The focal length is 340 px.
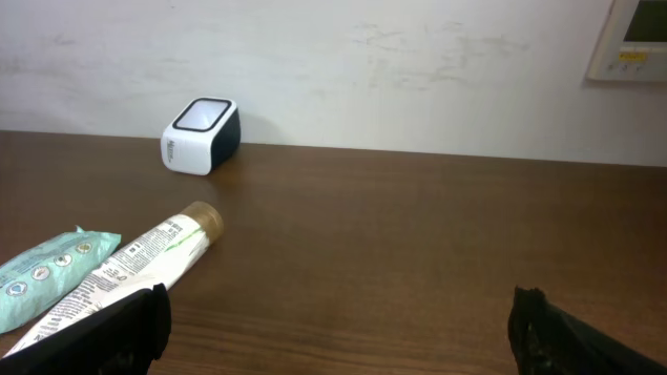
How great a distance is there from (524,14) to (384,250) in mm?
409

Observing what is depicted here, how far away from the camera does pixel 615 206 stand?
1.554 ft

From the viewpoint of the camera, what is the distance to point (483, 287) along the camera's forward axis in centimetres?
33.5

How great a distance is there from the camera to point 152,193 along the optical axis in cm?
47.8

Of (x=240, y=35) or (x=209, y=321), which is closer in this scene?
(x=209, y=321)

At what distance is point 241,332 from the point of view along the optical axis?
0.285m

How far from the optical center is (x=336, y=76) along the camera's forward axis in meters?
0.568

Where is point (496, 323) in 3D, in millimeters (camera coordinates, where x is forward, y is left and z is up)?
(298, -143, -119)

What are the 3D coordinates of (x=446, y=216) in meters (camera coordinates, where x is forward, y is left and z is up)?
(0.440, -0.146, -0.038)

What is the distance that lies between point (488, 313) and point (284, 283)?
0.629ft

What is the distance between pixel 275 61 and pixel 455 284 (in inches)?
17.30

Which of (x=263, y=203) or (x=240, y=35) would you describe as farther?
(x=240, y=35)

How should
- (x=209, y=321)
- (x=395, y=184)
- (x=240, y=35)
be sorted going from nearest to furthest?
(x=209, y=321), (x=395, y=184), (x=240, y=35)

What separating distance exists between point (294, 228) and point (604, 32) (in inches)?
20.59

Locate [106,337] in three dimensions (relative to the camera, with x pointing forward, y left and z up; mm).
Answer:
(73, 49, -32)

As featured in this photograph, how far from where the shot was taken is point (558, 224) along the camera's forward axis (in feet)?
1.419

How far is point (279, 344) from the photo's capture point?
0.276m

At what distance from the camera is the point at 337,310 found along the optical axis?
306 mm

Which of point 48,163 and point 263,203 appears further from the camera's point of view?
point 48,163

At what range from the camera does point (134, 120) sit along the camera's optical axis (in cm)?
64.7

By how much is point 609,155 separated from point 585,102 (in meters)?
0.115

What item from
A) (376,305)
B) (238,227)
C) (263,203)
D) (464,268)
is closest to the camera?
(376,305)

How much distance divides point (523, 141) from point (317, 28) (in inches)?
15.60
